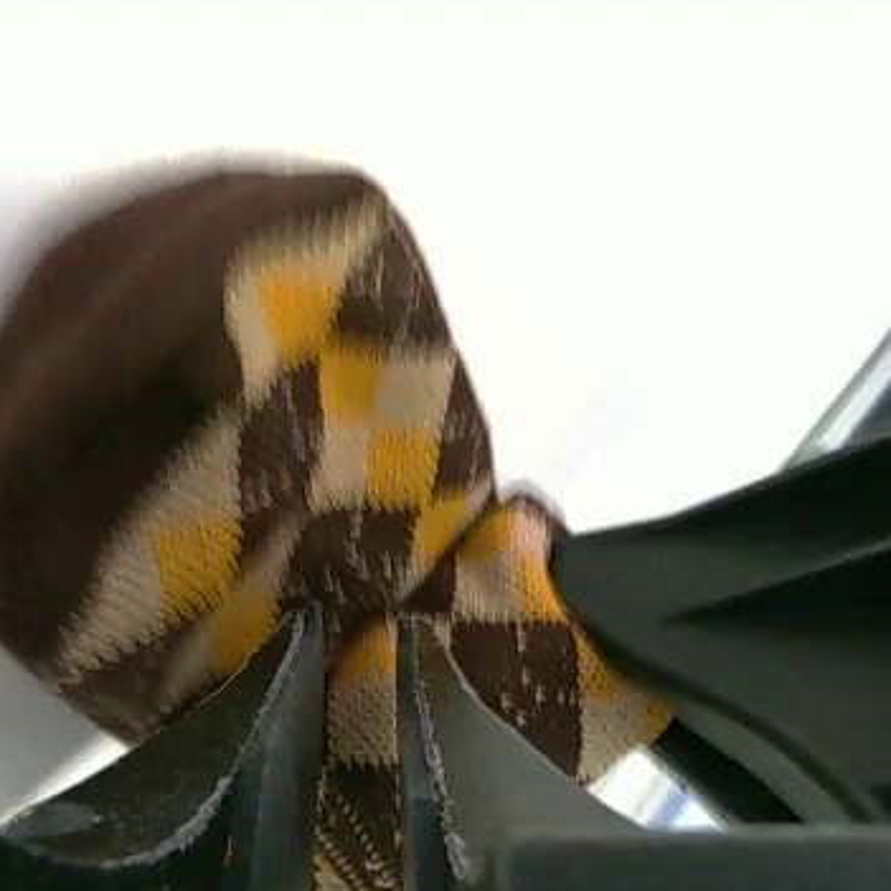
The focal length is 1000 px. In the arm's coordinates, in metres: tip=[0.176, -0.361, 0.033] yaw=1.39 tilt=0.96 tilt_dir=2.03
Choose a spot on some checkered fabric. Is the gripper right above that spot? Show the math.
Checkered fabric: pixel (321, 470)
Going straight down, the gripper lands at: (251, 586)
Gap right in the picture ~ 0.003 m
Gap up in the picture ~ 0.023 m
Picture right, in the arm's axes = (cos(yaw), sin(yaw)) = (cos(1.39), sin(1.39)) = (0.180, 0.984)
Picture up, in the arm's axes = (-sin(yaw), cos(yaw)) = (-0.984, 0.180)
Move = gap right * picture right + gap up * picture up = 0.003 * (0.180, 0.984) + 0.023 * (-0.984, 0.180) = (-0.022, 0.007) m
Target = tip + move = (0.176, -0.361) + (-0.022, 0.007) = (0.154, -0.354) m
Length of the move = sqrt((-0.022)**2 + 0.007**2) = 0.023 m
Lined up (within 0.02 m)? 0.023 >= 0.02, so no
